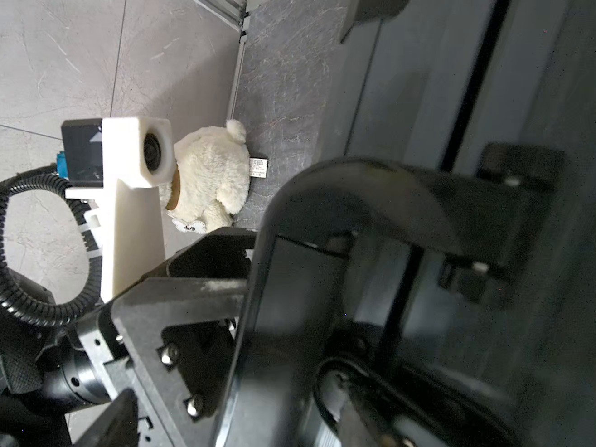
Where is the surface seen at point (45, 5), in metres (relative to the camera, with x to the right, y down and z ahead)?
(-0.327, -0.265, 0.349)

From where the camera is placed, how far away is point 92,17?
0.390 meters

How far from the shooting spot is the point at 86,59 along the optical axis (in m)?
0.395

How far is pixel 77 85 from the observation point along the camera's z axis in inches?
15.44

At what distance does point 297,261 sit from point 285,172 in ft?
1.151

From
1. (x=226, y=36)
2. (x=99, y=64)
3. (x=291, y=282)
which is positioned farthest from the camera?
(x=226, y=36)

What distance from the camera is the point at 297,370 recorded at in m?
0.093

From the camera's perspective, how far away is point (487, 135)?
9.2 cm

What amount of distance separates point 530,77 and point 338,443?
0.365 feet

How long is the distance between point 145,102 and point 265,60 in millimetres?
205

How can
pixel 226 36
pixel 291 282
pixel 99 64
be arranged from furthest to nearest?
pixel 226 36
pixel 99 64
pixel 291 282

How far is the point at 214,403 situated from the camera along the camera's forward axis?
11.2 centimetres

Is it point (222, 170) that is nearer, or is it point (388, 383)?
point (388, 383)

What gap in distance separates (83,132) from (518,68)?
0.508ft

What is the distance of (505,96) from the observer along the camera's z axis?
9.1 centimetres

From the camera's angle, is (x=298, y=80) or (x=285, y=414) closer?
(x=285, y=414)

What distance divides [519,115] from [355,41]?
57 millimetres

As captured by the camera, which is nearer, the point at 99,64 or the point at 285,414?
the point at 285,414

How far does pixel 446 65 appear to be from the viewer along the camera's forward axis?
98mm

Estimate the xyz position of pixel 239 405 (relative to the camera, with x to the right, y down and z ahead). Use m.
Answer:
(-0.019, 0.055, 0.095)

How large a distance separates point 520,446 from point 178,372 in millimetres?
99

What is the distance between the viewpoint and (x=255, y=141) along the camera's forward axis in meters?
0.476

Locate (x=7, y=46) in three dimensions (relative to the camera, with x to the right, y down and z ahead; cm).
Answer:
(-36.3, -20.7, 32.7)
